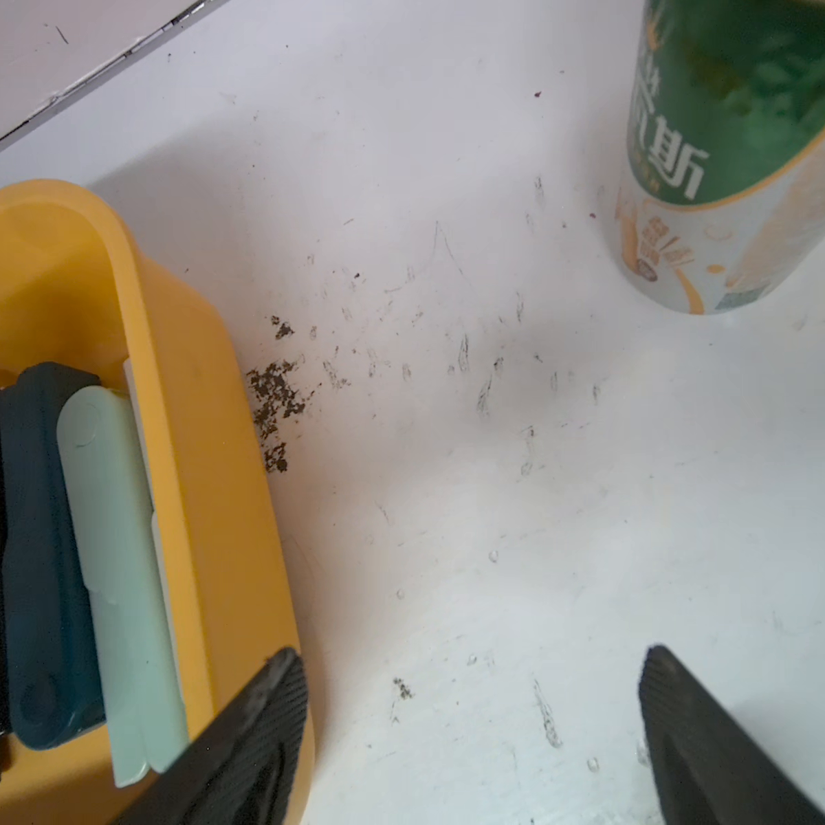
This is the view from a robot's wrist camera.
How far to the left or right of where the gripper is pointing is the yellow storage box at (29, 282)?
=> Estimate: 178 mm to the left.
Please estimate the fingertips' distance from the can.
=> Approximately 117 mm.
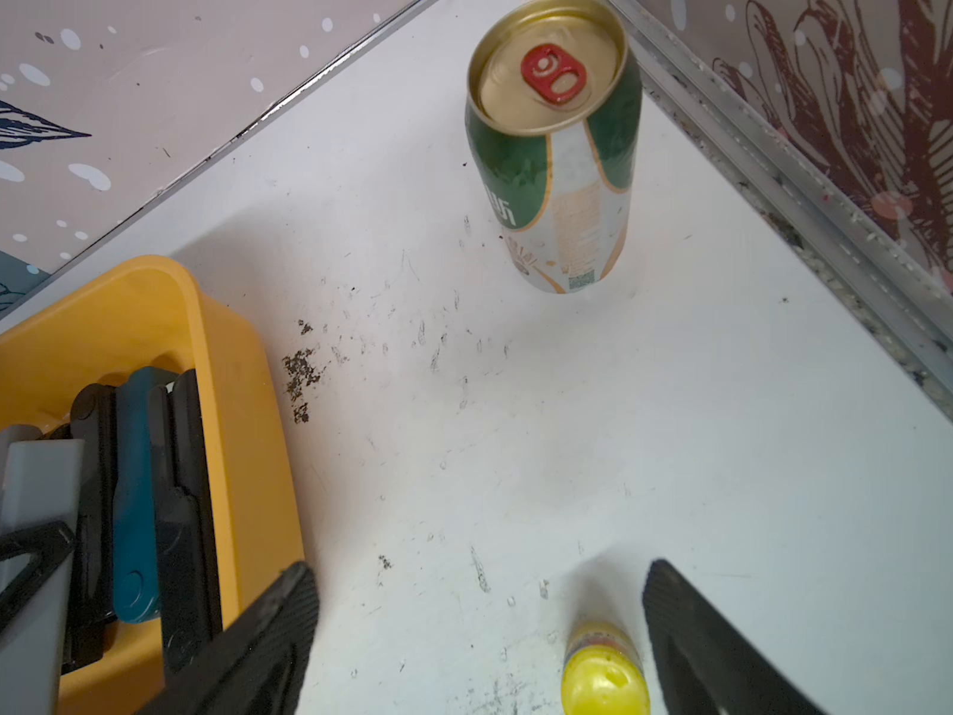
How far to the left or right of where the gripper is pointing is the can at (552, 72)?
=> Estimate: 22 mm to the right.
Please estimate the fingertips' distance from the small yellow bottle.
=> Approximately 102 mm.
